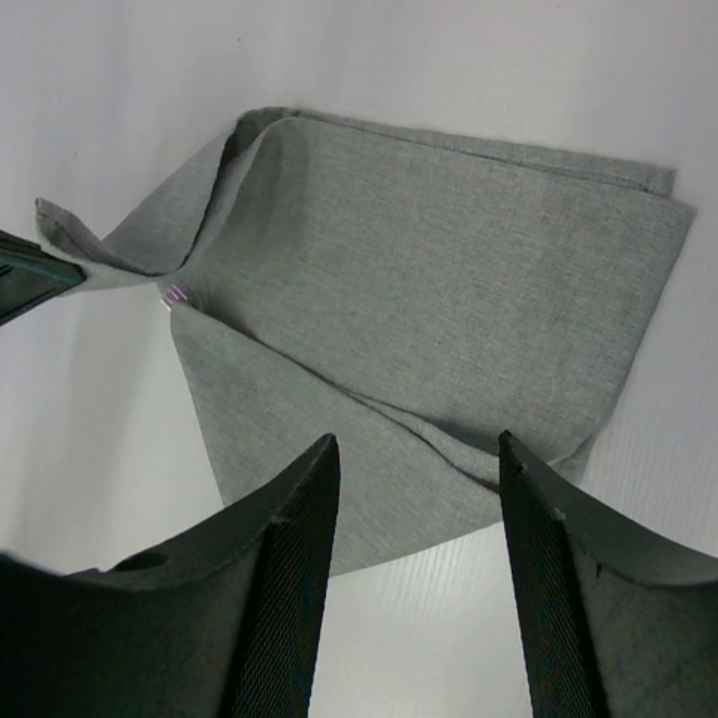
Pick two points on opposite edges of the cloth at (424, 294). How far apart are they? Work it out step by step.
Real size ≈ 33.4 cm
Edges: (191, 393), (671, 191)
Apparent size = √((671 - 191)² + (393 - 191)²) = 521 px
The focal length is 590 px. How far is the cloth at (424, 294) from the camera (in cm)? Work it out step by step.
Depth = focal length · real size / apparent size = 590 · 33.4 / 521 = 37.8 cm
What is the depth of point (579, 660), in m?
0.07
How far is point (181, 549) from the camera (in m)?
0.08
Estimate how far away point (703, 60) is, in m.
0.29
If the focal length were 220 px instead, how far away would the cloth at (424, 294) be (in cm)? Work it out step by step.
Depth = focal length · real size / apparent size = 220 · 33.4 / 521 = 14.1 cm
